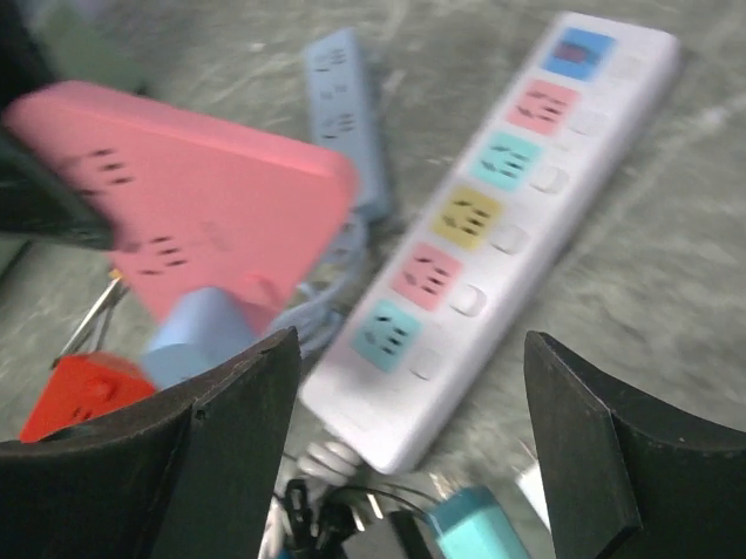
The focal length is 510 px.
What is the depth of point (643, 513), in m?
0.07
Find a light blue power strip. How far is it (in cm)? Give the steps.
Location: (341, 111)
Opposite edges: (311, 133), (375, 121)
Span in the image = sqrt((375 - 311)^2 + (133 - 121)^2) = 65 px
Actual span: about 5.0 cm
Distance = focal length * actual span / span in the image = 510 * 5.0 / 65 = 39.2 cm
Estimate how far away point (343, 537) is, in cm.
27.7
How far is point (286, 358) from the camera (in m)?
0.14
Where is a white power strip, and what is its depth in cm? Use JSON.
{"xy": [391, 380], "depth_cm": 28.3}
